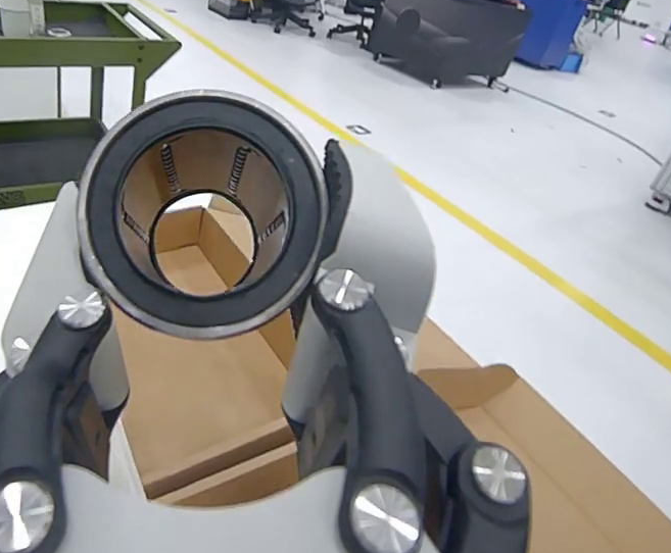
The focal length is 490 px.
Relative to the camera, the spot at pixel (422, 33) sits at a depth of 3.88 m.
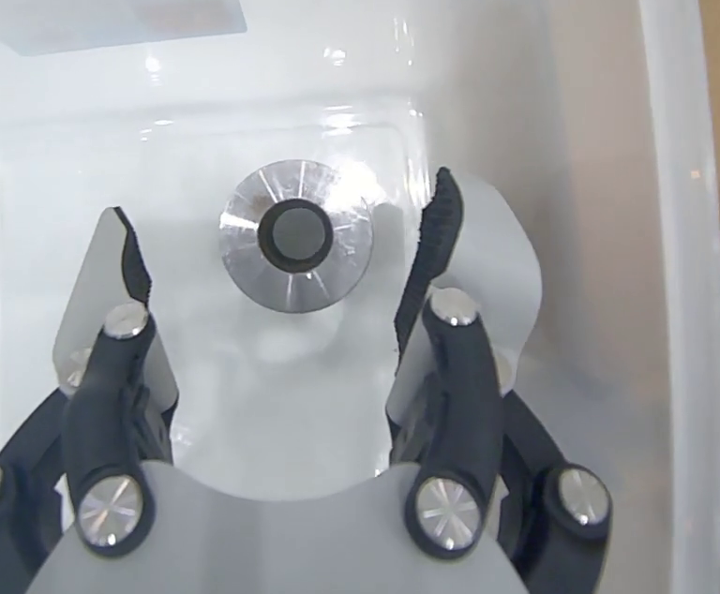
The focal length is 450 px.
Relative to the camera, the spot at pixel (40, 300) sits at a depth of 0.15 m.
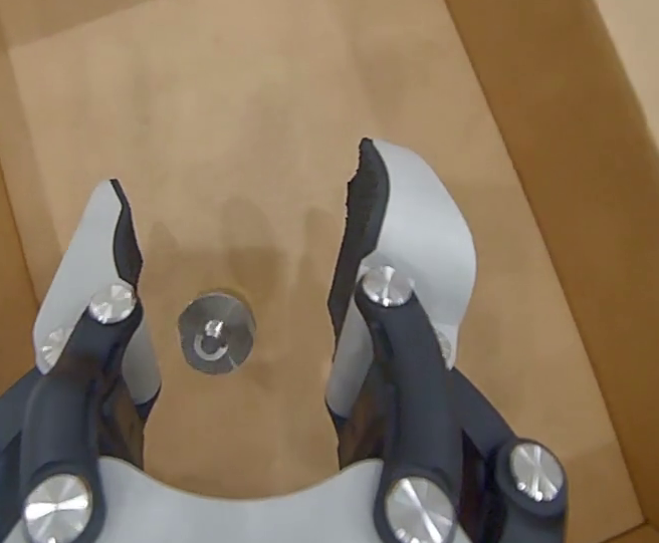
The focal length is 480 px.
Relative to the camera, the spot at pixel (285, 231) sits at a depth of 0.19 m.
